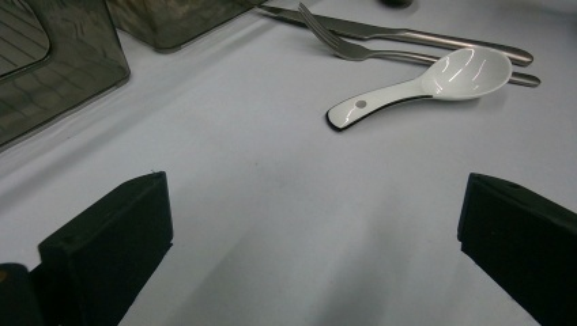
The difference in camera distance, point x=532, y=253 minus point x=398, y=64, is -15.9 centimetres.
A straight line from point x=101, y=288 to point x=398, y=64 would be 22.3 centimetres long.
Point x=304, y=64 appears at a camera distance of 20.8 centimetres.
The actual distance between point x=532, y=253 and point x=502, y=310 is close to 7.8 centimetres.
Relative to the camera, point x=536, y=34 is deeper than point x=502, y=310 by 15.8 centimetres.
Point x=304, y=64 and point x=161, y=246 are 16.6 centimetres apart.
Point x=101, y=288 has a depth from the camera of 6.0 centimetres.
